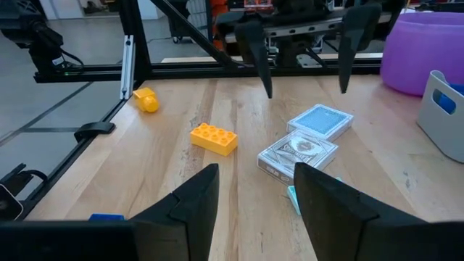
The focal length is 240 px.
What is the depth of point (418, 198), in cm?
25.9
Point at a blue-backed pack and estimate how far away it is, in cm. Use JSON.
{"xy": [321, 120], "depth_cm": 36.5}
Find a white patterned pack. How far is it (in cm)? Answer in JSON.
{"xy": [297, 154], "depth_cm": 29.9}
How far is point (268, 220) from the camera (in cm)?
24.2
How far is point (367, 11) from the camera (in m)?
0.211
